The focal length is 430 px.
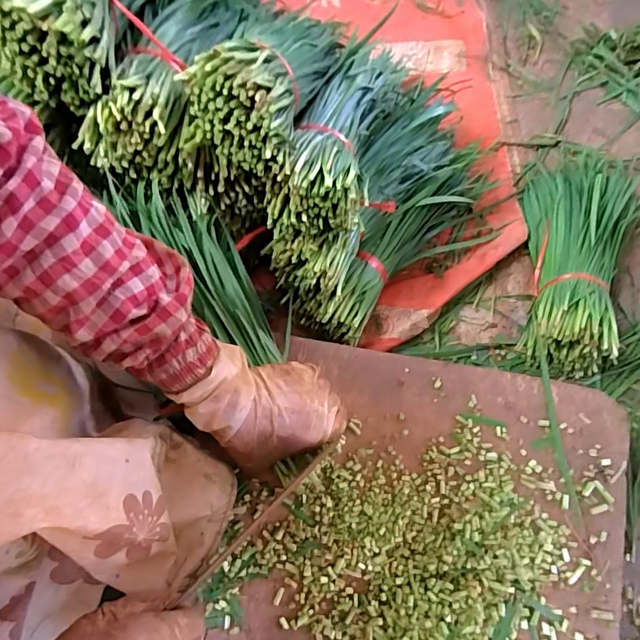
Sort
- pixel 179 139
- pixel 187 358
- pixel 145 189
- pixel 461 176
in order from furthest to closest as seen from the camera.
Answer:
1. pixel 461 176
2. pixel 145 189
3. pixel 179 139
4. pixel 187 358

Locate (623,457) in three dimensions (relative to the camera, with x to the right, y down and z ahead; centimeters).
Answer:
(30.2, 14.0, 40.2)

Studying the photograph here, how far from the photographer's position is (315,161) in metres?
0.478

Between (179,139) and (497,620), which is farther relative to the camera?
(179,139)

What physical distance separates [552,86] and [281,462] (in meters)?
0.828

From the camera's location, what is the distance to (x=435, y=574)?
13.81 inches

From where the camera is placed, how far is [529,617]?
34.2 cm

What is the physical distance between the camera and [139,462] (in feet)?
0.863

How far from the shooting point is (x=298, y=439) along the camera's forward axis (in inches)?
13.27

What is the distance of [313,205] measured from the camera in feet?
1.558

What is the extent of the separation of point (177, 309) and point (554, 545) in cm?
38.9

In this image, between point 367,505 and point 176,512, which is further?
point 367,505

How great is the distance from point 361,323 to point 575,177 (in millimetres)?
398

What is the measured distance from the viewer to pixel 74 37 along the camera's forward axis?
406mm

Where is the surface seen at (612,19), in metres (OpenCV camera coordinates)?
(0.567, -0.561, 0.932)

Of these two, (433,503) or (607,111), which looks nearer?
(433,503)

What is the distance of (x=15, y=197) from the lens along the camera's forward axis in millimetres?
232

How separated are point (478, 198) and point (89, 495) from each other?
683 millimetres

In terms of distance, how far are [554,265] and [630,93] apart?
449mm

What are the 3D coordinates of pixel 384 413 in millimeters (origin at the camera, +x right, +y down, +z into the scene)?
(66, 100, 428)

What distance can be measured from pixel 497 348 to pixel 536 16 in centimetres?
69.1

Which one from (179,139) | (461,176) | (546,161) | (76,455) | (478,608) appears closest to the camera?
(76,455)

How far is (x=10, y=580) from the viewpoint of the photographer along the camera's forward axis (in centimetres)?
37.2
